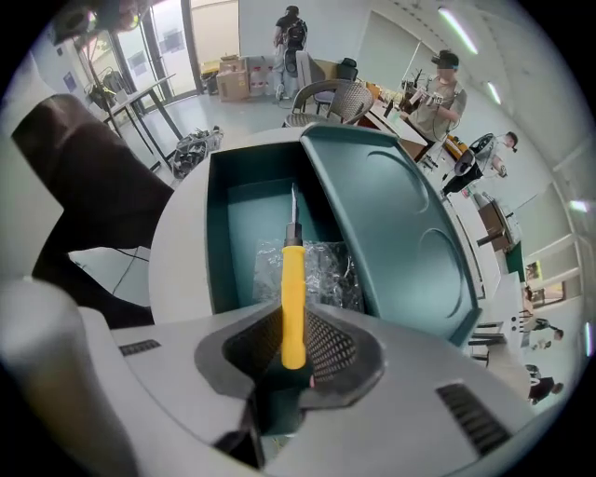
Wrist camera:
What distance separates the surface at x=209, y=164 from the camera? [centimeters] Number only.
11.0
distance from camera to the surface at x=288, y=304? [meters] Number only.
0.099
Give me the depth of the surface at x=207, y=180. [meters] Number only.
0.102
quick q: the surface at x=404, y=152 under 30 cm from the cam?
Yes.
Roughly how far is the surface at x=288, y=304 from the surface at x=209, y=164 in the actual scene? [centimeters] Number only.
13.9
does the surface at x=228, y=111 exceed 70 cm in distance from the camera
Yes.
